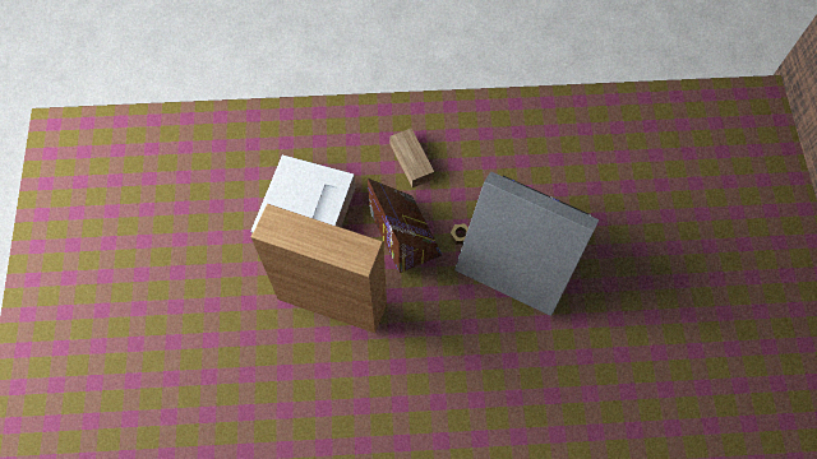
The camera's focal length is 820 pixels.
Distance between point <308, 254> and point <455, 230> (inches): 8.9
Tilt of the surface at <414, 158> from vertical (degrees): 90
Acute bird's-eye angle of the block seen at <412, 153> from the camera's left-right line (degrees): 66
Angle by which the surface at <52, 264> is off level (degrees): 0
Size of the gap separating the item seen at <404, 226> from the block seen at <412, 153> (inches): 0.4
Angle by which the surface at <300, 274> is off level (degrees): 90
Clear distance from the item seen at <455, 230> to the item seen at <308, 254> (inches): 3.9
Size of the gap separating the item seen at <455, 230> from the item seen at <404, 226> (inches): 0.7
